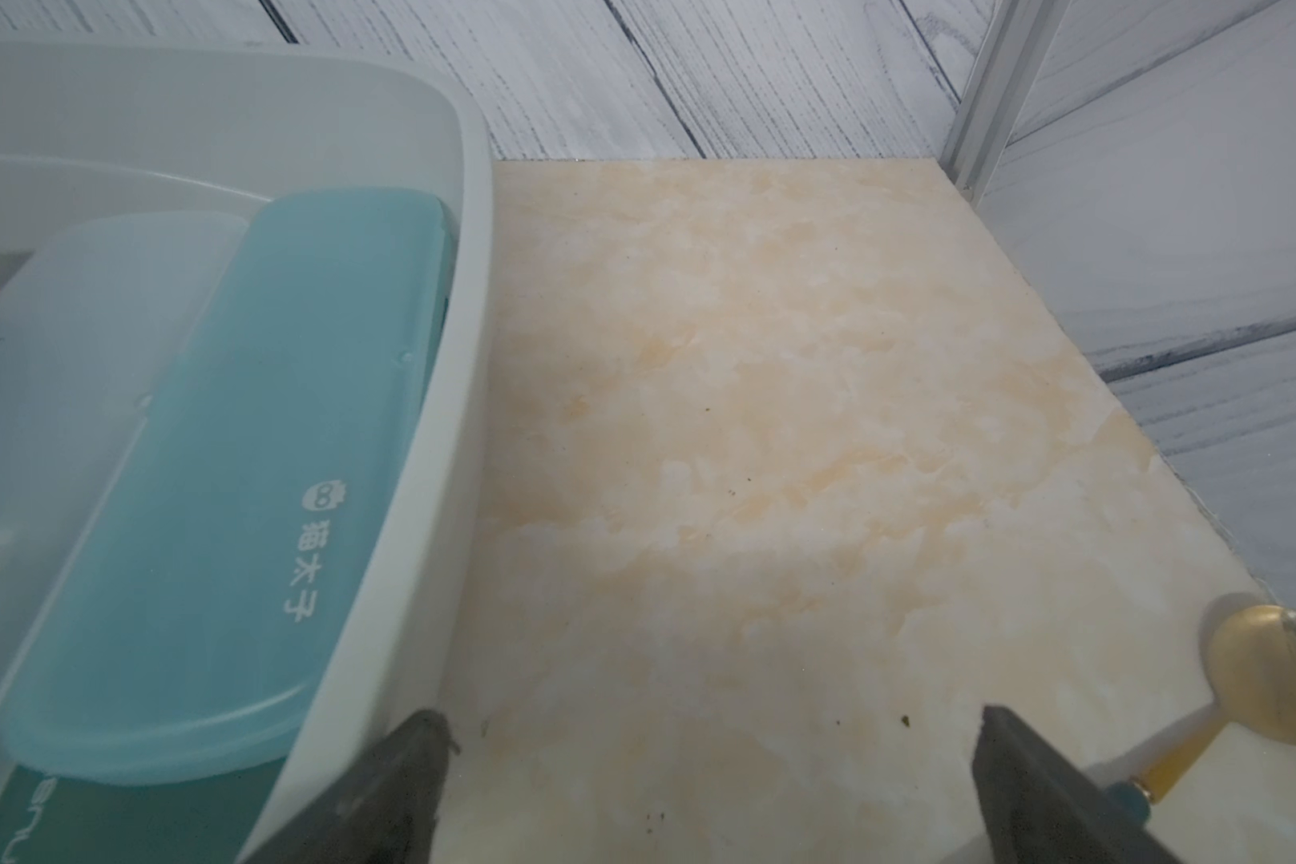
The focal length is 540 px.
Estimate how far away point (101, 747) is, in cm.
11.0
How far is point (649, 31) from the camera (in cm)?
34.3
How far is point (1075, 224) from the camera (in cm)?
36.6
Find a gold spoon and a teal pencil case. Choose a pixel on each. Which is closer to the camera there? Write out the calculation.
Gold spoon: pixel (1286, 684), depth ≈ 17.4 cm
Teal pencil case: pixel (228, 500), depth ≈ 14.4 cm
Depths: 14.4 < 17.4
Closer to the camera: teal pencil case
